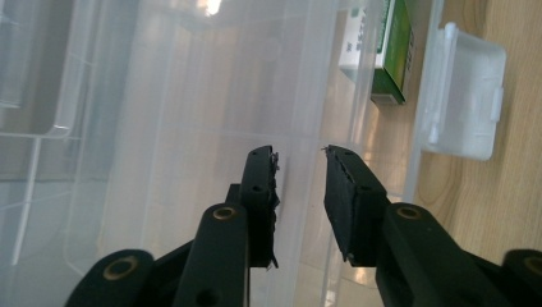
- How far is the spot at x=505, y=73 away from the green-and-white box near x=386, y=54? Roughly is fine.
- I'd say 11 cm.
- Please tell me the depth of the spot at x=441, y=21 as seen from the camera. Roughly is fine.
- 23 cm.
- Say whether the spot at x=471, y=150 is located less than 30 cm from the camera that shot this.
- yes
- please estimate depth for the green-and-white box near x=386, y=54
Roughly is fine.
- 16 cm from the camera.
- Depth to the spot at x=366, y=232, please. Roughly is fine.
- The depth is 8 cm.
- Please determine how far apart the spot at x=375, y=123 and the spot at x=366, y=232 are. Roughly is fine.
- I'd say 19 cm.
